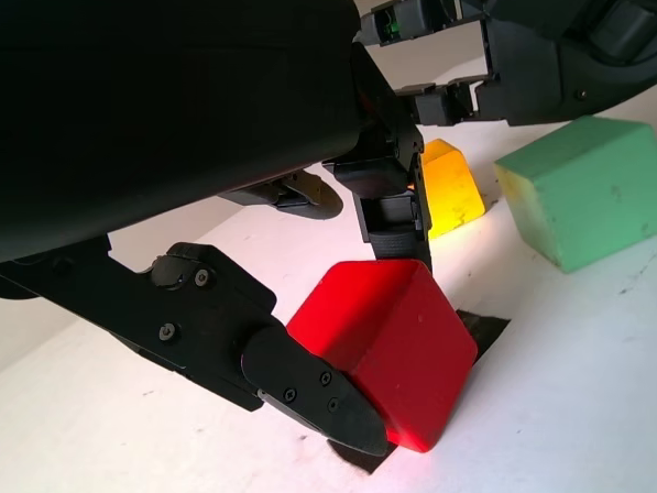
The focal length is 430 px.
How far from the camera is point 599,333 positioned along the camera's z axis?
0.161m

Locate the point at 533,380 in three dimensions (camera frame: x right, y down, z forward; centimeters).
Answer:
(7.5, 4.9, 15.8)

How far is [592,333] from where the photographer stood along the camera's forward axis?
0.162 m

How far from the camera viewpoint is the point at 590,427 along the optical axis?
0.135 metres

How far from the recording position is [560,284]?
7.56 inches

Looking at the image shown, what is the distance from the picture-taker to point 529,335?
177 mm

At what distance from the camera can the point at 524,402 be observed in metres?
0.153

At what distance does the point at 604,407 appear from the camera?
0.451ft

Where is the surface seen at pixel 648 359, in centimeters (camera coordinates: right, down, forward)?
(10.6, 3.7, 14.3)

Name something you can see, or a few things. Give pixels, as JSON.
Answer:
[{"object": "red block", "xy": [394, 337]}]

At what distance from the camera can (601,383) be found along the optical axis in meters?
0.144
